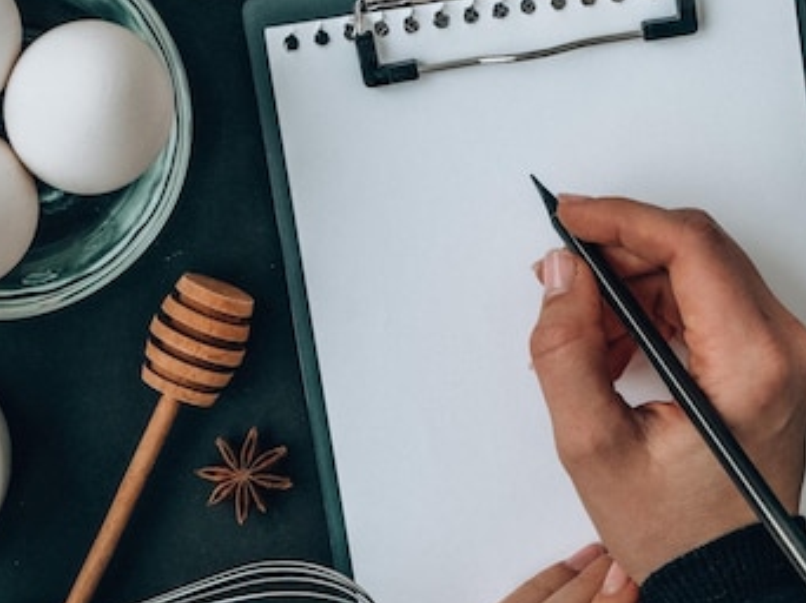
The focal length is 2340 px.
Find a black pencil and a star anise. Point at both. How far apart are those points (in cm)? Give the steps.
Black pencil: pixel (741, 467), depth ≈ 61.1 cm
Star anise: pixel (246, 474), depth ≈ 67.5 cm
Gap in the image plane ≈ 13.7 cm
Depth gap = 67.5 − 61.1 = 6.4 cm
Straight-line distance = √(gap in the image plane² + depth gap²) = √(13.7² + 6.4²) = 15.1 cm
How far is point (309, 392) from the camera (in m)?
0.680
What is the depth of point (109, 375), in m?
0.684
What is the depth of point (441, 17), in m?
0.675
